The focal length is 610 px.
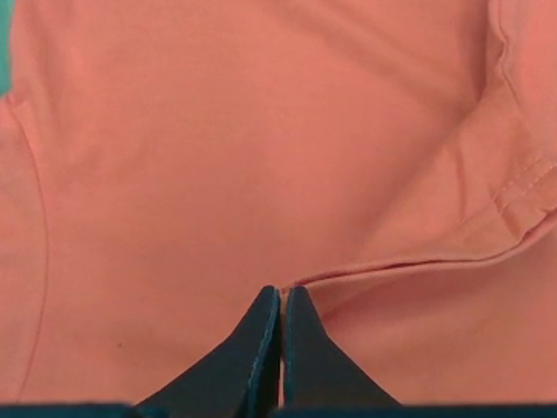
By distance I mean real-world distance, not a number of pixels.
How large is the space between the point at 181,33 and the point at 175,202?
0.09 m

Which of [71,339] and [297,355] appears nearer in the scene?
[297,355]

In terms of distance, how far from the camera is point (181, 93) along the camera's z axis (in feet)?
1.02

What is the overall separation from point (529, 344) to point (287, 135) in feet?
0.49

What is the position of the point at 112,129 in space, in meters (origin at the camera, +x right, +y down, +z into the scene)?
(-0.083, -0.040, 0.311)

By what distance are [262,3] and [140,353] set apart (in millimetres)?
184

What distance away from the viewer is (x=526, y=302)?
267 mm

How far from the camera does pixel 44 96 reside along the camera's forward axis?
31.7 cm

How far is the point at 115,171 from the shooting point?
12.04 inches

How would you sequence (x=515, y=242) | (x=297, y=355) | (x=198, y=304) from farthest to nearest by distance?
(x=198, y=304) > (x=515, y=242) > (x=297, y=355)

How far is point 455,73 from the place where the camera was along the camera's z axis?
0.30 m

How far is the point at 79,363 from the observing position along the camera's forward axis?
0.939ft

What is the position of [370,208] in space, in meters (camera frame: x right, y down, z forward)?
(0.044, 0.000, 0.288)

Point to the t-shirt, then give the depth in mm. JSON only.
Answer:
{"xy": [273, 79], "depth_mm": 308}

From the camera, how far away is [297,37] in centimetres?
31.1

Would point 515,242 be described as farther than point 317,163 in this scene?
No

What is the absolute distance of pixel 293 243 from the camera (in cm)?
28.9

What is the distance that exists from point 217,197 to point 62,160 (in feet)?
0.27
